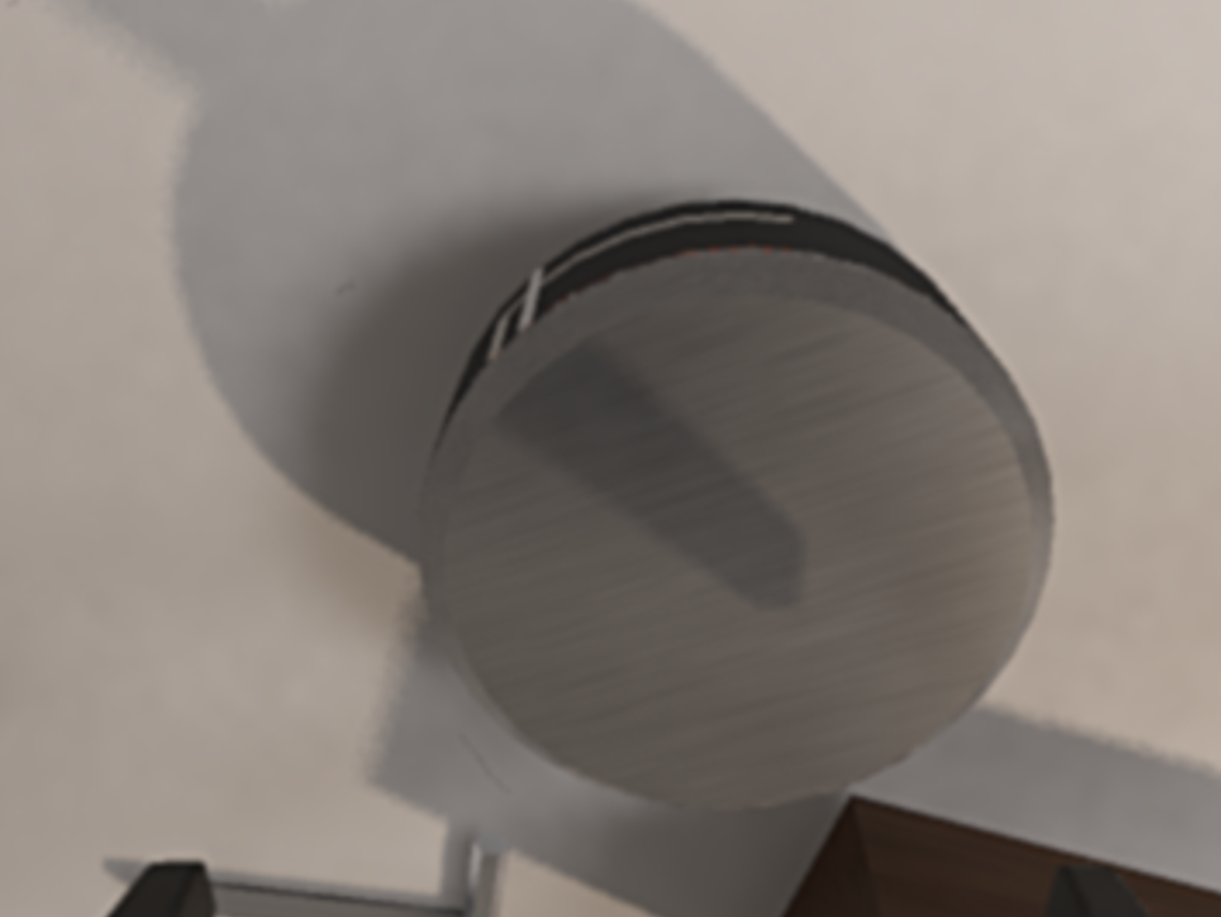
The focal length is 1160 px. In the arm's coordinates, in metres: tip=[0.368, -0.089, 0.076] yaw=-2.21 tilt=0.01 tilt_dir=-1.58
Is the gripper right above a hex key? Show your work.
Hex key: at (384, 911)
Where the gripper would land: (631, 735)
Gap right in the picture ≈ -0.048 m
Gap up in the picture ≈ -0.067 m
Picture right, in the arm's axes = (cos(yaw), sin(yaw)) = (cos(-2.21), sin(-2.21)) = (-0.597, -0.803)
Picture up, in the arm's axes = (-sin(yaw), cos(yaw)) = (0.803, -0.597)
Move = gap right × picture right + gap up × picture up = -0.048 × (-0.597, -0.803) + (-0.067) × (0.803, -0.597) = (-0.025, 0.079) m
Target = tip + move = (0.368, -0.089) + (-0.025, 0.079) = (0.343, -0.010) m
Distance to move = √((-0.025)² + 0.079²) = 0.083 m
Lined up (within 0.02 m)? 0.083 ≥ 0.02, so no
